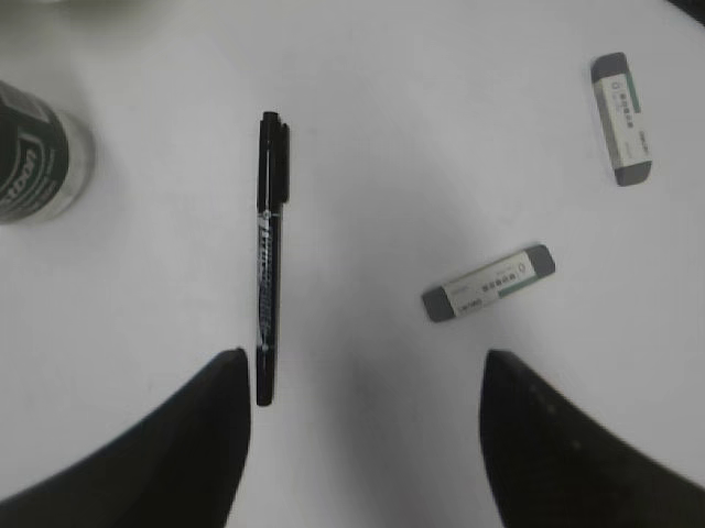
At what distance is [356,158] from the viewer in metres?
0.271

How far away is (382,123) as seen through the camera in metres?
0.272

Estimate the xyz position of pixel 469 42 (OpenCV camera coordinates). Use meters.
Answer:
(0.059, -0.102, 0.275)

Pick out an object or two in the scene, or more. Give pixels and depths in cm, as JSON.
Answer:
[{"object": "eraser", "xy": [487, 282], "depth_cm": 26.4}]

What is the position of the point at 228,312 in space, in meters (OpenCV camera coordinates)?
(-0.061, 0.034, 0.267)

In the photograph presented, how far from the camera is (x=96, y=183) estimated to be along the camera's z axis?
10.42 inches

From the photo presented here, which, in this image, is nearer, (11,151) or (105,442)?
(11,151)

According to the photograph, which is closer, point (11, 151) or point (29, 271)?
point (11, 151)

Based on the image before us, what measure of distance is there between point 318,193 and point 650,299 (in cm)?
17.7

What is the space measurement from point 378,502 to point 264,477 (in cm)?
5.7

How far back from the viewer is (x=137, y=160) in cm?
26.6

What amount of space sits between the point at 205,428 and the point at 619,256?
247mm

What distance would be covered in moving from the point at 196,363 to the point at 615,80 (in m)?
0.248

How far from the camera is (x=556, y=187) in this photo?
0.908ft

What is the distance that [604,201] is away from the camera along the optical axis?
0.278m

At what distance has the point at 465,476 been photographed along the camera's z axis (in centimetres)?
27.3

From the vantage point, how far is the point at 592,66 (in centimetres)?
27.7
